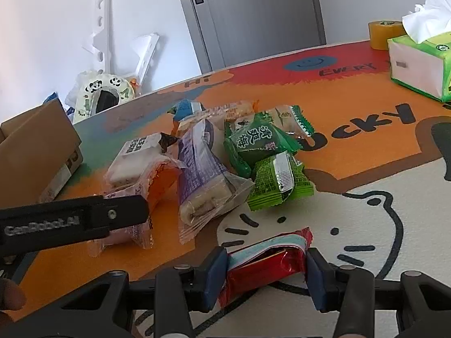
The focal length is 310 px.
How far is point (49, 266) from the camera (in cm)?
21.4
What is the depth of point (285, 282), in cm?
16.7
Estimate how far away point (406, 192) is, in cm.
20.3
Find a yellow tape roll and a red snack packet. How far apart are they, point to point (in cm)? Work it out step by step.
Yellow tape roll: pixel (380, 30), depth ≈ 49.7 cm
Red snack packet: pixel (266, 262), depth ≈ 13.6 cm
Difference in the image plane ≈ 39.3 cm
Depth difference = 49.7 − 13.6 = 36.1 cm
Distance = √(difference in the image plane² + depth difference²) = √(39.3² + 36.1²) = 53.4 cm
